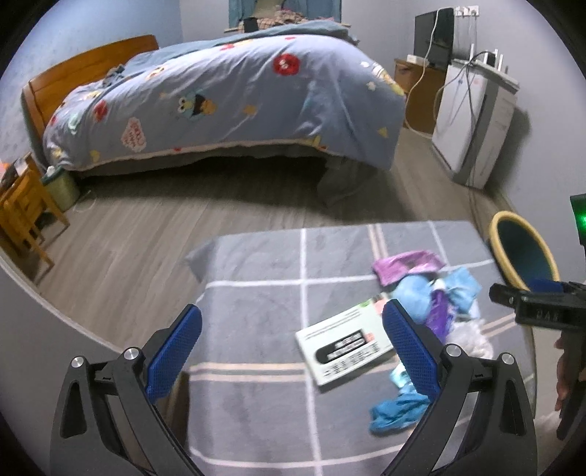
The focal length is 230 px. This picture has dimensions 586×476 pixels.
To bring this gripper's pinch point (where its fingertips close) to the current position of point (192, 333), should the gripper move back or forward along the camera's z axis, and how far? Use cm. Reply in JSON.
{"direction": "back", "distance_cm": 3.4}

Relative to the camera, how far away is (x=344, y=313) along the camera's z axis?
26.5 cm

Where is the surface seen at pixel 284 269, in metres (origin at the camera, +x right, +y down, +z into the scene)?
(-0.013, 0.041, 0.331)

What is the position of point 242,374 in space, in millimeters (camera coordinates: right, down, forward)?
(-61, 159, 233)

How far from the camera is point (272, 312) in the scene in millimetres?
288

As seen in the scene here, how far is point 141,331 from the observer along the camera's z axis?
1.554ft

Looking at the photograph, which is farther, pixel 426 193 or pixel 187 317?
pixel 426 193

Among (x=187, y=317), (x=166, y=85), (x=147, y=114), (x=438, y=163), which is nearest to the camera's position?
(x=187, y=317)

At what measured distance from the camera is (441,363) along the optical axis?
6.0 centimetres

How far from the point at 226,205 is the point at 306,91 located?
472mm

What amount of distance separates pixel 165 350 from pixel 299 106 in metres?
0.658

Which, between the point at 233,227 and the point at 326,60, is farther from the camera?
the point at 233,227

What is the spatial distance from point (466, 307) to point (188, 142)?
35.06 inches

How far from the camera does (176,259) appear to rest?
0.629 metres

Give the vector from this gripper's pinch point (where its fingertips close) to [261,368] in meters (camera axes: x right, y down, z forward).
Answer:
(-0.038, 0.117, 0.109)

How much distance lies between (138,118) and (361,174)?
2.929 ft

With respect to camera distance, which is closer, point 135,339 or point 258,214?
point 135,339

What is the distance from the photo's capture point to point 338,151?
60.2 cm

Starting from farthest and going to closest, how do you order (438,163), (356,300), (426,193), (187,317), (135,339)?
(438,163) → (426,193) → (135,339) → (356,300) → (187,317)

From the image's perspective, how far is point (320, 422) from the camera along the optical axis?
19.4 cm

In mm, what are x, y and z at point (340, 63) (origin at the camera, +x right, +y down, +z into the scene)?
(130, -497, 475)

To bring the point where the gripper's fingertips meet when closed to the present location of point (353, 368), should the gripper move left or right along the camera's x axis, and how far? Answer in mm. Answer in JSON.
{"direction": "right", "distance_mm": 69}

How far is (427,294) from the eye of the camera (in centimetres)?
27.2

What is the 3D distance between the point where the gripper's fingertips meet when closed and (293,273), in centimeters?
19.6

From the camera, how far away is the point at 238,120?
0.617 meters

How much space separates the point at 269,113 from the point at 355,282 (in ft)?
1.776

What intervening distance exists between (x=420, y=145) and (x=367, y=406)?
1417 millimetres
